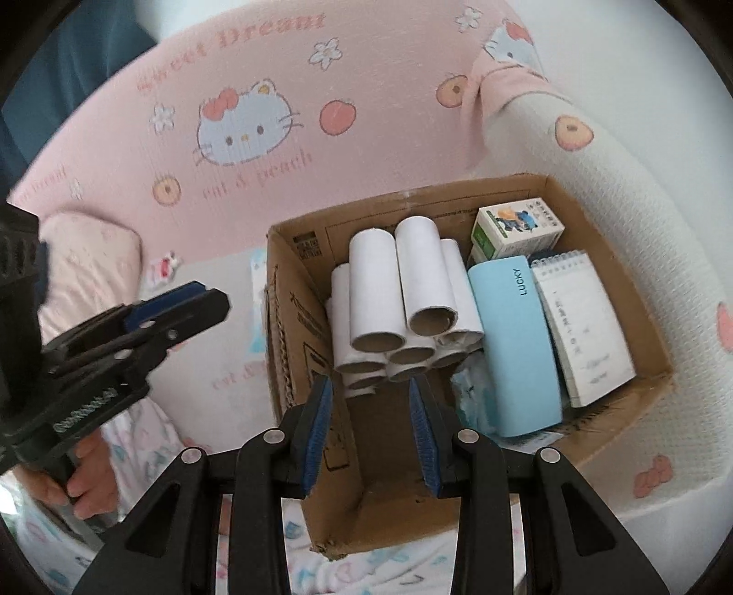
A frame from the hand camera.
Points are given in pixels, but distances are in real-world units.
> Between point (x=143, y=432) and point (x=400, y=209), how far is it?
16.8 inches.
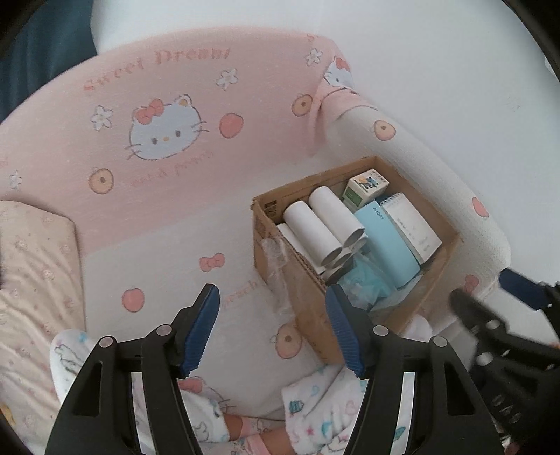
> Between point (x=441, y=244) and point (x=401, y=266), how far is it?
4.7 inches.
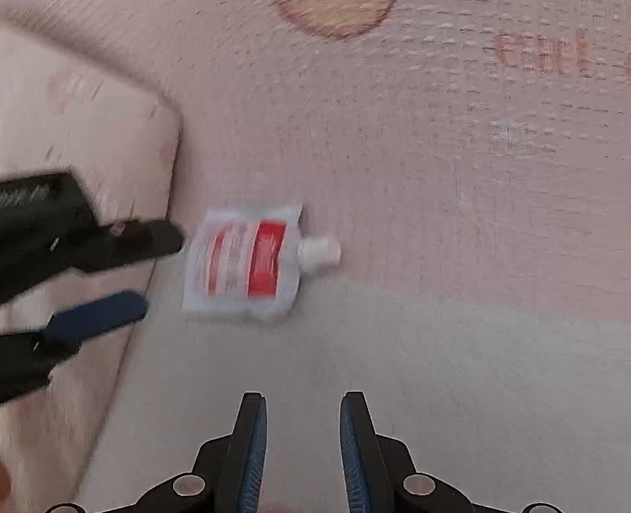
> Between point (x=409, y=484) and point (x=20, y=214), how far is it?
5.8 inches.
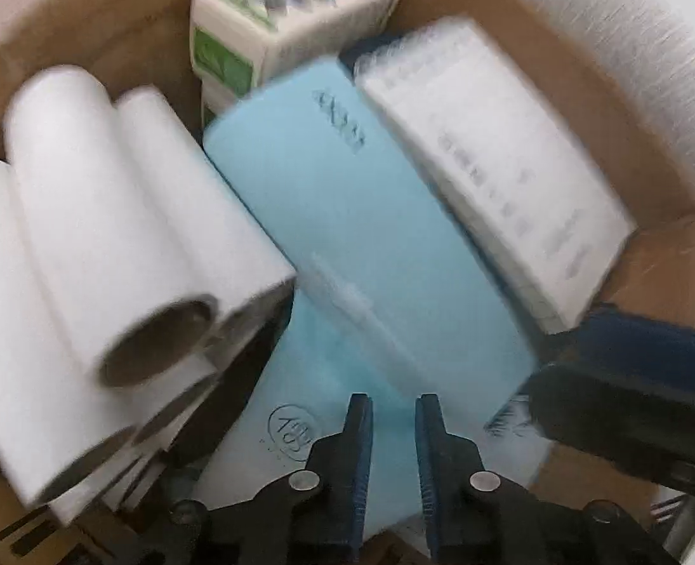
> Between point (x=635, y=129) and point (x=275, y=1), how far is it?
8.4 inches.
